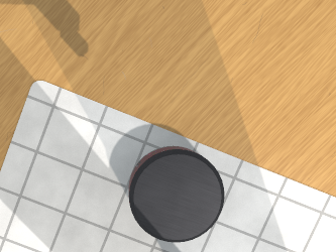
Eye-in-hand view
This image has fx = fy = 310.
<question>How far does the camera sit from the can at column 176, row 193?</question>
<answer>I'd estimate 276 millimeters.</answer>
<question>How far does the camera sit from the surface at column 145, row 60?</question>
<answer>I'd estimate 302 millimeters.</answer>
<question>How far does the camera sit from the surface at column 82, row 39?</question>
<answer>I'd estimate 293 millimeters.</answer>
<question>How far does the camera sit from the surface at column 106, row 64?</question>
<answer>I'd estimate 297 millimeters.</answer>
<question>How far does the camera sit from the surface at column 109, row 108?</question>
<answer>I'd estimate 299 millimeters.</answer>
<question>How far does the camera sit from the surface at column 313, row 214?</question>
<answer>I'd estimate 332 millimeters.</answer>
